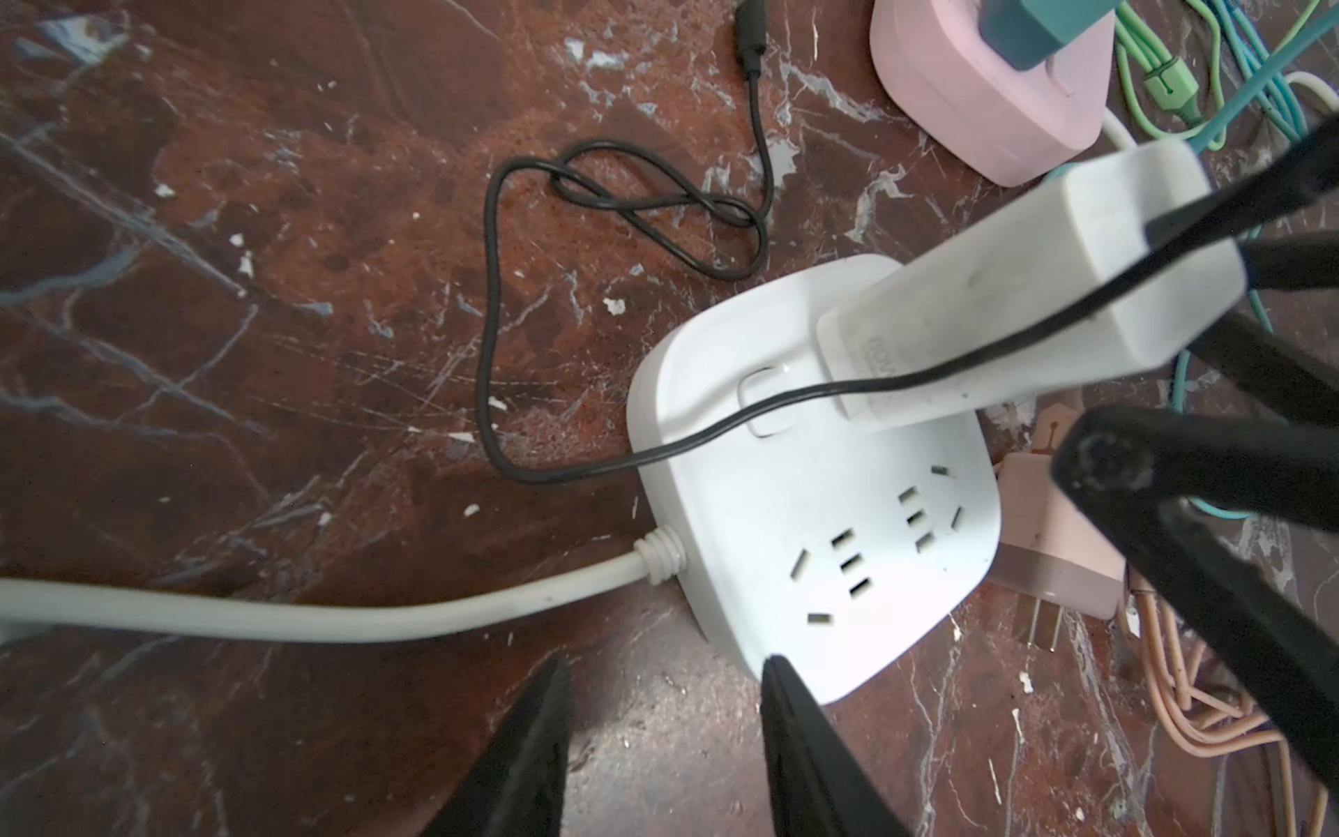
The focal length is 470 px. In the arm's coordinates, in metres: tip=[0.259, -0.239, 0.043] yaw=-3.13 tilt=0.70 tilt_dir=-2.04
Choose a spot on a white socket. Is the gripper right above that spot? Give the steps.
White socket: at (834, 521)
Spot straight below the gripper: (613, 636)
Gap right in the image ≈ 0.048 m
Gap up in the image ≈ 0.029 m
Image right, in the arm's axes = (cos(yaw), sin(yaw)) = (cos(-3.13), sin(-3.13)) = (-1.000, -0.012)
Image up, in the arm's axes = (-sin(yaw), cos(yaw)) = (0.012, -1.000)
Move = gap right · image right + gap up · image up = 0.048 · (-1.000, -0.012) + 0.029 · (0.012, -1.000) = (-0.048, -0.030) m
Target = tip + move = (0.259, -0.239) + (-0.048, -0.030) = (0.211, -0.269) m
Length of the move = √((-0.048)² + (-0.030)²) = 0.057 m
Lined up (within 0.02 m)? 0.057 ≥ 0.02, so no
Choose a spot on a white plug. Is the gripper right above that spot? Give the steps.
White plug: at (1015, 289)
Spot straight below the gripper: (613, 636)
Gap right in the image ≈ 0.044 m
Gap up in the image ≈ 0.067 m
Image right, in the arm's axes = (cos(yaw), sin(yaw)) = (cos(-3.13), sin(-3.13)) = (-1.000, -0.012)
Image up, in the arm's axes = (-sin(yaw), cos(yaw)) = (0.012, -1.000)
Move = gap right · image right + gap up · image up = 0.044 · (-1.000, -0.012) + 0.067 · (0.012, -1.000) = (-0.043, -0.068) m
Target = tip + move = (0.259, -0.239) + (-0.043, -0.068) = (0.216, -0.307) m
Length of the move = √((-0.043)² + (-0.068)²) = 0.080 m
Lined up (within 0.02 m)? 0.080 ≥ 0.02, so no
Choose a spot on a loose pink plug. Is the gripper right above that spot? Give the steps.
Loose pink plug: at (1052, 572)
Spot straight below the gripper: (613, 636)
Gap right in the image ≈ 0.141 m
Gap up in the image ≈ 0.011 m
Image right, in the arm's axes = (cos(yaw), sin(yaw)) = (cos(-3.13), sin(-3.13)) = (-1.000, -0.012)
Image up, in the arm's axes = (-sin(yaw), cos(yaw)) = (0.012, -1.000)
Move = gap right · image right + gap up · image up = 0.141 · (-1.000, -0.012) + 0.011 · (0.012, -1.000) = (-0.141, -0.013) m
Target = tip + move = (0.259, -0.239) + (-0.141, -0.013) = (0.118, -0.252) m
Length of the move = √((-0.141)² + (-0.013)²) = 0.142 m
Lined up (within 0.02 m)? 0.142 ≥ 0.02, so no
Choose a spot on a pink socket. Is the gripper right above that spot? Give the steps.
Pink socket: at (992, 94)
Spot straight below the gripper: (613, 636)
Gap right in the image ≈ 0.127 m
Gap up in the image ≈ 0.166 m
Image right, in the arm's axes = (cos(yaw), sin(yaw)) = (cos(-3.13), sin(-3.13)) = (-1.000, -0.012)
Image up, in the arm's axes = (-sin(yaw), cos(yaw)) = (0.012, -1.000)
Move = gap right · image right + gap up · image up = 0.127 · (-1.000, -0.012) + 0.166 · (0.012, -1.000) = (-0.125, -0.168) m
Target = tip + move = (0.259, -0.239) + (-0.125, -0.168) = (0.134, -0.407) m
Length of the move = √((-0.125)² + (-0.168)²) = 0.209 m
Lined up (within 0.02 m)? 0.209 ≥ 0.02, so no
